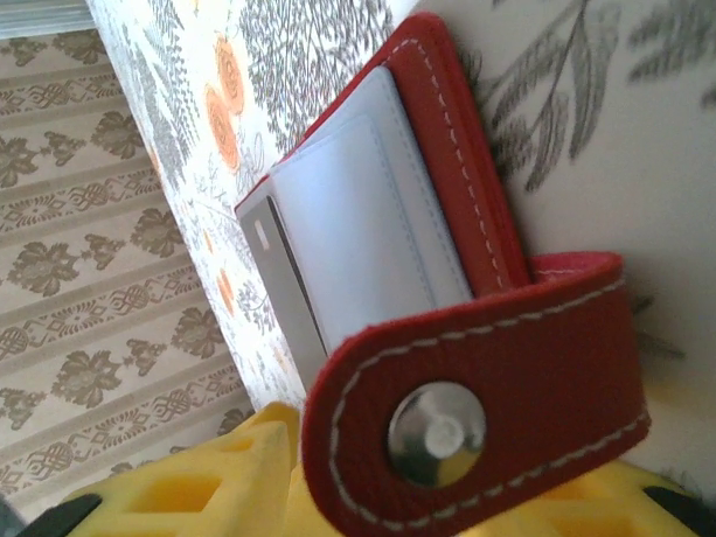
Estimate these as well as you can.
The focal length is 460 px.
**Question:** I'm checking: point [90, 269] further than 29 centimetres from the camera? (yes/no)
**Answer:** yes

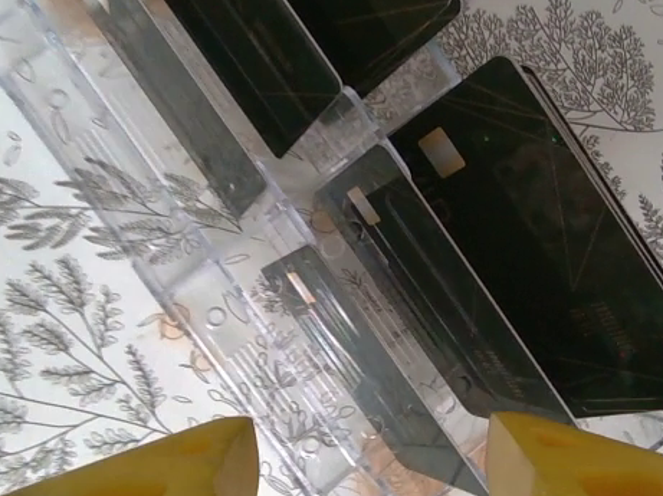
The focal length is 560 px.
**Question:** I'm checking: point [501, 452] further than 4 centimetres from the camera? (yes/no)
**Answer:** yes

